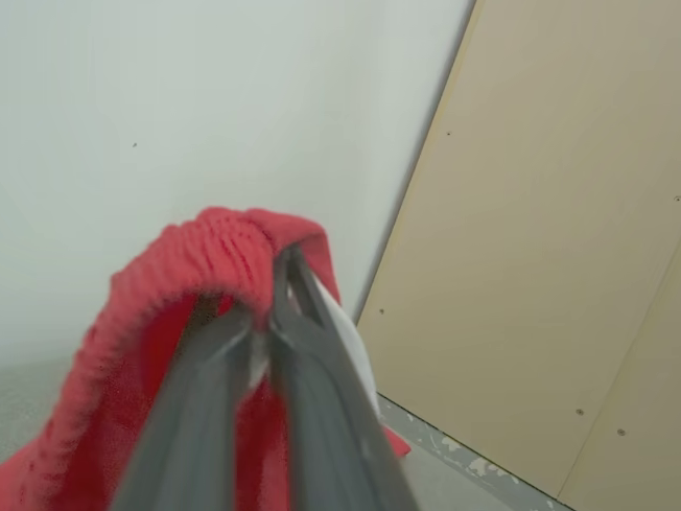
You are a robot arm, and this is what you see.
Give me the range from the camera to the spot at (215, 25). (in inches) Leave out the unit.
27.0
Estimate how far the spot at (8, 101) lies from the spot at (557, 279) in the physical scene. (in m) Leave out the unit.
0.979
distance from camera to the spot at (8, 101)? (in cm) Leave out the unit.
48.2
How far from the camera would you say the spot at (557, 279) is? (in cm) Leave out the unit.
106.1
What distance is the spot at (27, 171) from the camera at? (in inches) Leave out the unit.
20.7
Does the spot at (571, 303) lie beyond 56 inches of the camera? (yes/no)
No
